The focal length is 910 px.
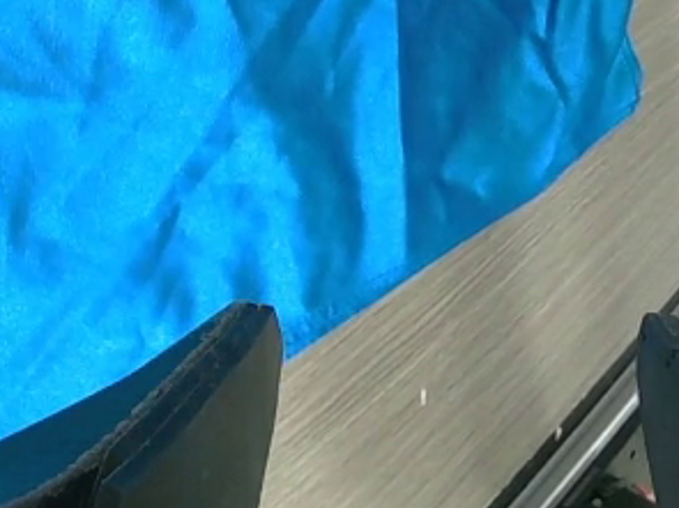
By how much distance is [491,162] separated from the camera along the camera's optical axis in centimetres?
38.5

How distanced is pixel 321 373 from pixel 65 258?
11.9 centimetres

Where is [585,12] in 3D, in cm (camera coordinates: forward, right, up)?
(40.4, 11.4, 11.3)

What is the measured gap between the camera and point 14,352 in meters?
0.255

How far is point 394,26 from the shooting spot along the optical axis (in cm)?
32.3

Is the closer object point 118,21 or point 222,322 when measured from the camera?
point 222,322

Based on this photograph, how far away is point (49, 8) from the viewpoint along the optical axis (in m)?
0.236

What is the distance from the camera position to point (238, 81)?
282mm

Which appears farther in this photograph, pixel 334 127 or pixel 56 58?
pixel 334 127

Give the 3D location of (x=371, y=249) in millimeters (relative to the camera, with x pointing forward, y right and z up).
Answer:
(344, 13, 2)

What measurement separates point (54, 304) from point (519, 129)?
0.710ft

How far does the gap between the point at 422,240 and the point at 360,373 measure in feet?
0.191

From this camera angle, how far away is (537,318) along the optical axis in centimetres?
44.9

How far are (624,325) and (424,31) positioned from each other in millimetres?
267

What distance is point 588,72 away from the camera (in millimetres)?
418

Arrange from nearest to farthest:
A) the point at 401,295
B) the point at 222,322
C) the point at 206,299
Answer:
the point at 222,322 < the point at 206,299 < the point at 401,295

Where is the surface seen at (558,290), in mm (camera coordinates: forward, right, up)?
(458, 113, -19)

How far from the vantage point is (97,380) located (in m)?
0.276

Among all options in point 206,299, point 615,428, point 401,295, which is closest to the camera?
point 206,299

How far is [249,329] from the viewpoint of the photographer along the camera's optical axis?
0.137 m

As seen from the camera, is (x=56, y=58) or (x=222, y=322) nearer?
(x=222, y=322)

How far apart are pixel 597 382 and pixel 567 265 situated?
3.87 inches

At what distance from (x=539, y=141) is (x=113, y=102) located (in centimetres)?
21.5
